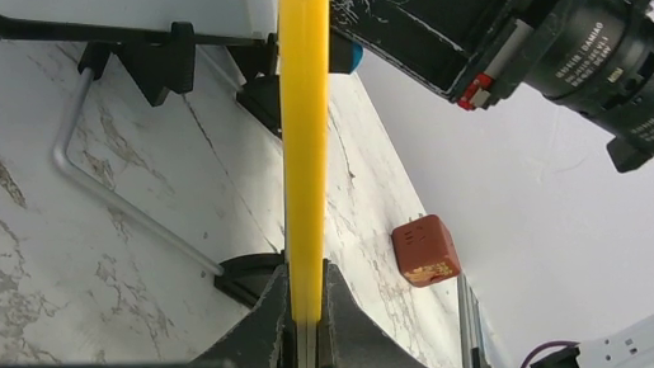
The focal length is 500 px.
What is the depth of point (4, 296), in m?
0.15
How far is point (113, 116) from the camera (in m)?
0.23
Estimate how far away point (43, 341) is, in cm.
15.6
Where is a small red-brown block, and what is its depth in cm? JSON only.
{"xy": [424, 244], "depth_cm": 54.2}
